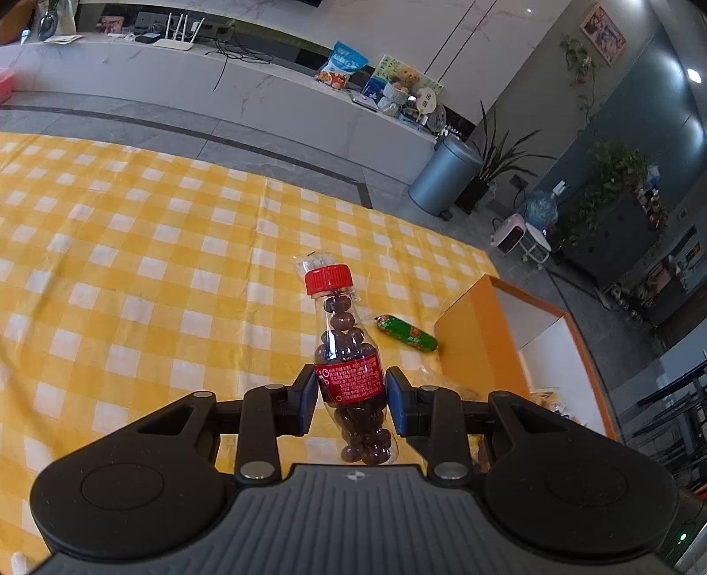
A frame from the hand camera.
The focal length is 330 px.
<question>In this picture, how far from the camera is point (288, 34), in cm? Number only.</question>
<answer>125</answer>
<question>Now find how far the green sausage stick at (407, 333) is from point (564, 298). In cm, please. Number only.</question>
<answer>215</answer>
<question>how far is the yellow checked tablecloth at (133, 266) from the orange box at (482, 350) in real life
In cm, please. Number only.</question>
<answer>39</answer>
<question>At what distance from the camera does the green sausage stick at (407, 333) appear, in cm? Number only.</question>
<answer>40</answer>
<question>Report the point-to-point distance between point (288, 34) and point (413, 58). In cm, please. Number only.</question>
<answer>67</answer>
